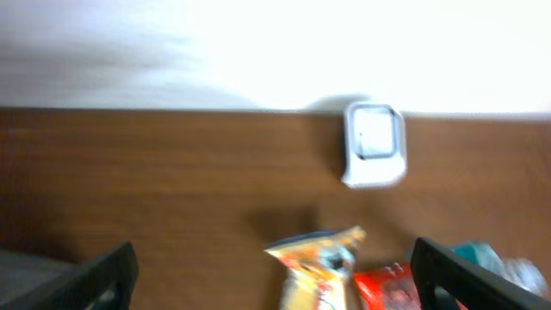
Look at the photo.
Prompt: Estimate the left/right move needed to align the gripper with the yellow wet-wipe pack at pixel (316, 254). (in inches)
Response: I'd say 2.1 inches right.

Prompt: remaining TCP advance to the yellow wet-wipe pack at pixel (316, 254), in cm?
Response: Estimated 20.4 centimeters.

